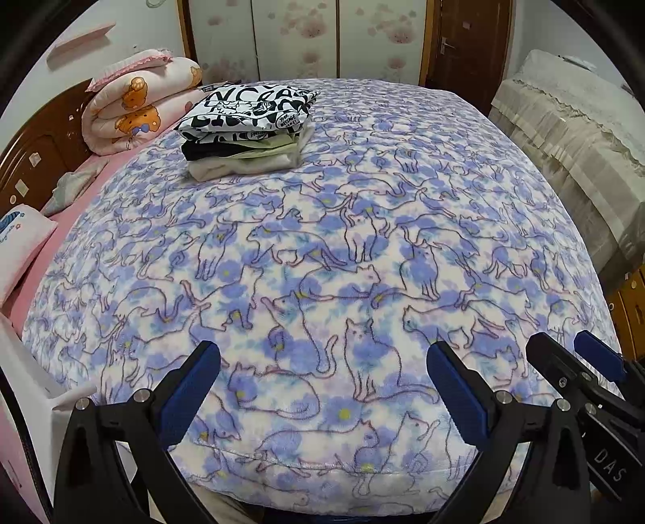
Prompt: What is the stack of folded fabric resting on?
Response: the bed

Prompt: does the blue cat-print blanket near <363, 250> sit further than 30in away from the lens
Response: no

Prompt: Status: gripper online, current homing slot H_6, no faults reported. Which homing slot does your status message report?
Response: H_6

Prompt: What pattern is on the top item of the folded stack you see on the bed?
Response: It has a bold black and white print.

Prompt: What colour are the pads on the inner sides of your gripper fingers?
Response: dark blue

